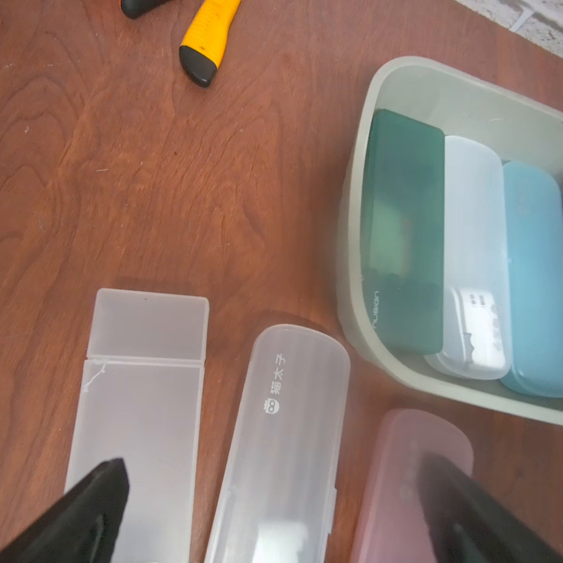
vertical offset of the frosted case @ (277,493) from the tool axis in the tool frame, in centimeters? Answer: down by 12.1
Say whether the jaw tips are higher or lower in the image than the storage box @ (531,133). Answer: lower
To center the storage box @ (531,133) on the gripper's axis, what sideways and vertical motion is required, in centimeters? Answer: right by 24.7, up by 7.5
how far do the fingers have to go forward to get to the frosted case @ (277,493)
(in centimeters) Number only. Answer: 6.7
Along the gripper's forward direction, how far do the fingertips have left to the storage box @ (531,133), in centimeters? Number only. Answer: 27.2
